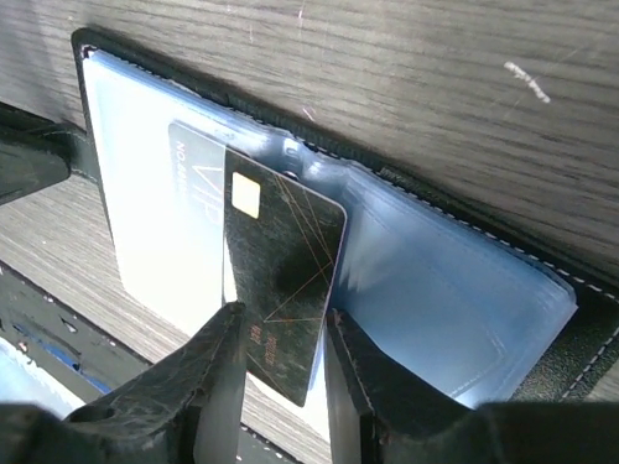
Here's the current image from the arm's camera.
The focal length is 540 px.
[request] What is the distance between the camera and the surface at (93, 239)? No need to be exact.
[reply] About 23 cm.
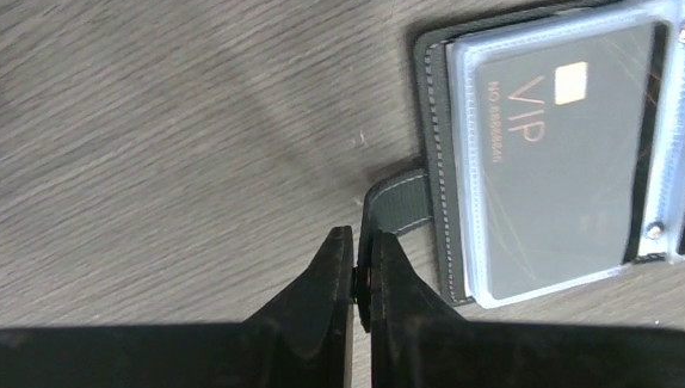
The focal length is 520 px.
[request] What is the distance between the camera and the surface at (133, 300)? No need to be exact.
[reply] About 18 cm.
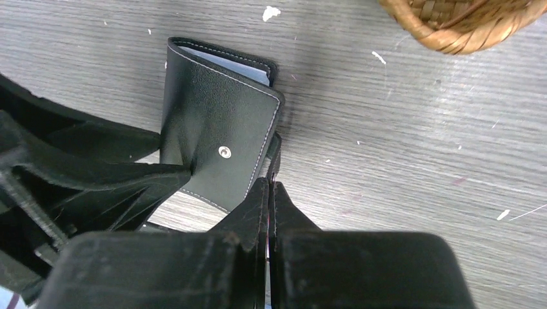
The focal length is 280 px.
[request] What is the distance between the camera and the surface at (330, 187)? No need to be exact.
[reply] About 20 cm.
